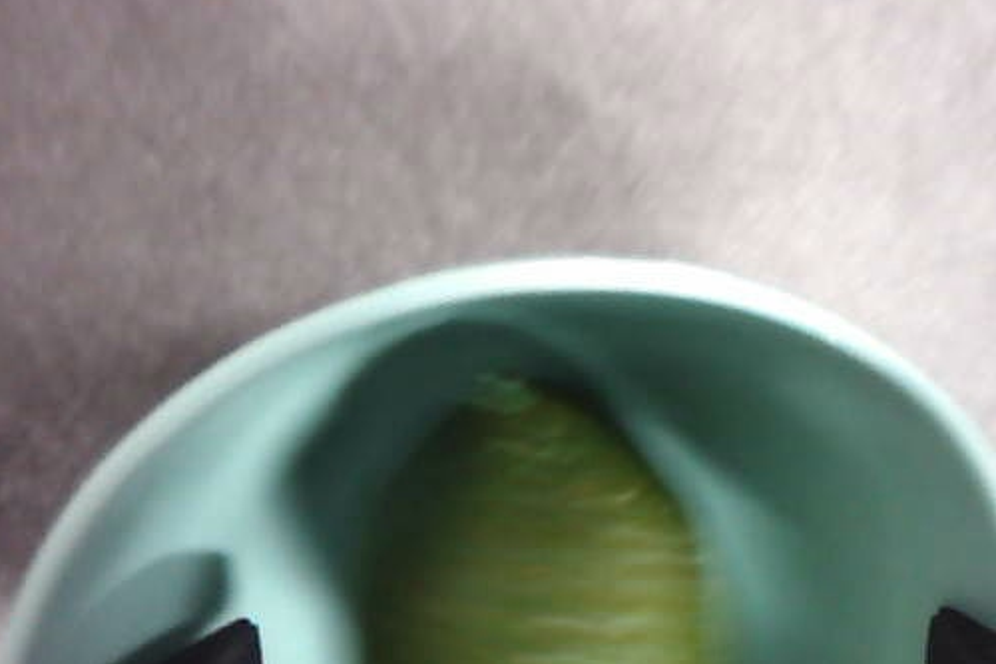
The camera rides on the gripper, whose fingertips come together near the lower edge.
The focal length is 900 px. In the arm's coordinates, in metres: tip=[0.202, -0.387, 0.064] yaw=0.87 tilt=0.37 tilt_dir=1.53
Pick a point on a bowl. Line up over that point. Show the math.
Bowl: pixel (851, 509)
Spot straight below the gripper: (605, 639)
Gap right in the picture ~ 0.046 m
Gap up in the picture ~ 0.011 m
Picture right, in the arm's axes = (cos(yaw), sin(yaw)) = (cos(0.87), sin(0.87)) = (0.645, 0.764)
Picture up, in the arm's axes = (-sin(yaw), cos(yaw)) = (-0.764, 0.645)
Move = gap right * picture right + gap up * picture up = 0.046 * (0.645, 0.764) + 0.011 * (-0.764, 0.645) = (0.021, 0.042) m
Goal = tip + move = (0.202, -0.387) + (0.021, 0.042) = (0.223, -0.345) m
Length of the move = sqrt(0.021**2 + 0.042**2) = 0.047 m
Already lined up (within 0.02 m)? 0.047 >= 0.02, so no
